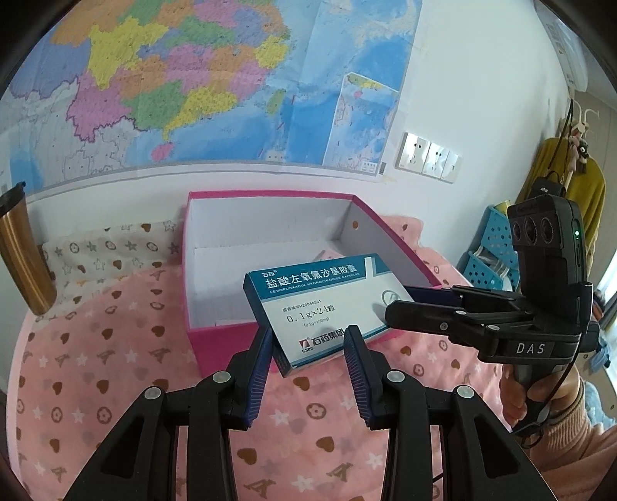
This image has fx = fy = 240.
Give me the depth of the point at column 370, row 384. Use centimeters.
7 cm from the camera.

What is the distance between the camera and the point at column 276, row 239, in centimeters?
Depth: 42 cm.

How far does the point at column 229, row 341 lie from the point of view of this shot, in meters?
It's roughly 0.18 m from the lens.

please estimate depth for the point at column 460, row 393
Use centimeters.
Maybe 6 cm.

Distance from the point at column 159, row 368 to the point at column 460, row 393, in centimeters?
Just about 27 cm.

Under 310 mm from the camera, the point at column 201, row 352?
Yes

